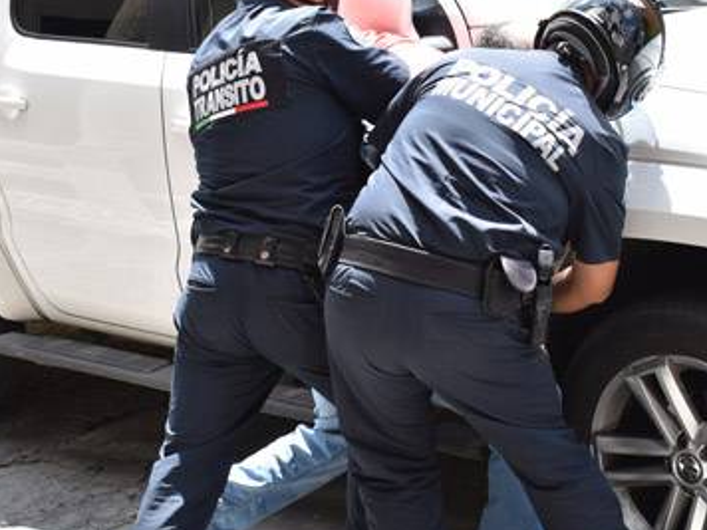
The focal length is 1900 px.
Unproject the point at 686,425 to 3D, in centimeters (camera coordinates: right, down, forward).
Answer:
(76, 37, 431)

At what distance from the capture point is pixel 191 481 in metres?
4.42

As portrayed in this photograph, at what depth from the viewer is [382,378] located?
13.3ft

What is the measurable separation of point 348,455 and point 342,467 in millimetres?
628

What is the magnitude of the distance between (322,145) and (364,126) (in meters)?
0.15

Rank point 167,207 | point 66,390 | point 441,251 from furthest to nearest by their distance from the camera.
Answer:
point 66,390 → point 167,207 → point 441,251

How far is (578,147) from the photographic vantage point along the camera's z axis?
12.9ft

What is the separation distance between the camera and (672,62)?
4.42 m

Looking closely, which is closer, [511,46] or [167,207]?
[511,46]

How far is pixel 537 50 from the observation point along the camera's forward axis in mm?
4151

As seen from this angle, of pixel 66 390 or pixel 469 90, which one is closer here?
pixel 469 90

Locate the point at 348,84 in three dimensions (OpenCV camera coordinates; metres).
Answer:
(-0.01, -0.40, 4.28)

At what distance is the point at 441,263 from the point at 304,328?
0.47 m

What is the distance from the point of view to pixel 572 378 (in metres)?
4.50

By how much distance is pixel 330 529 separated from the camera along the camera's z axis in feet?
17.9

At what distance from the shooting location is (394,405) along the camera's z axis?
4.08m

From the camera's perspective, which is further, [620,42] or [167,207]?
[167,207]

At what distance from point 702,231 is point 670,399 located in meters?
0.43

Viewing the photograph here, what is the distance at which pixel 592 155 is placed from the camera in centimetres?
397

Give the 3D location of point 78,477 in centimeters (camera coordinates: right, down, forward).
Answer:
(-88, 68, 612)

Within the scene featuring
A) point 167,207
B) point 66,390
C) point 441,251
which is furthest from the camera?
point 66,390

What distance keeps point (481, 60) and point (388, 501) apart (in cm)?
98

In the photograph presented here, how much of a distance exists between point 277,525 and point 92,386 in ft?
5.92
